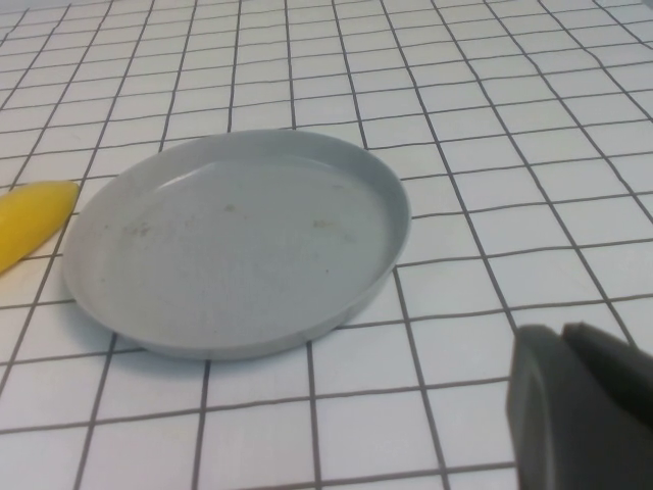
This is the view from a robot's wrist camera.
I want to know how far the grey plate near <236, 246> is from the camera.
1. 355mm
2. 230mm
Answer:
1. 355mm
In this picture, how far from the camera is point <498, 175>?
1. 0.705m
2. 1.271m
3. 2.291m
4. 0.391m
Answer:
4. 0.391m
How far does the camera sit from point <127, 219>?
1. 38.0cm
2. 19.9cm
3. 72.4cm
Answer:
1. 38.0cm
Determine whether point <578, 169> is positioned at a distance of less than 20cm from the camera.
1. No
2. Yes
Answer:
1. No
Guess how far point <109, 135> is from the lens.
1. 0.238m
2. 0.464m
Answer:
2. 0.464m
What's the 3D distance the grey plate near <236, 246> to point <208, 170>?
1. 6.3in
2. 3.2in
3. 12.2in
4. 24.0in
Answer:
2. 3.2in
